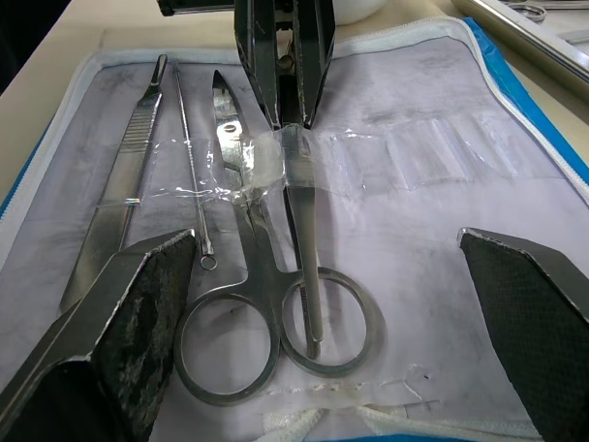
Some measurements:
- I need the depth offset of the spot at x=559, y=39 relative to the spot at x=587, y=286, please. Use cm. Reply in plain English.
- 9.4 centimetres, approximately.
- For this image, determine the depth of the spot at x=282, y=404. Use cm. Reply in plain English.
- Its depth is about 8.0 centimetres.
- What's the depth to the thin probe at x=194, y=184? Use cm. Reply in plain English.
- 11.6 centimetres, roughly.
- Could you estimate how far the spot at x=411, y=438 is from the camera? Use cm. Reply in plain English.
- 7.4 centimetres, roughly.
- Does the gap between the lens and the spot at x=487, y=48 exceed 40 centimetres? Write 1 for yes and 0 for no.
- 0
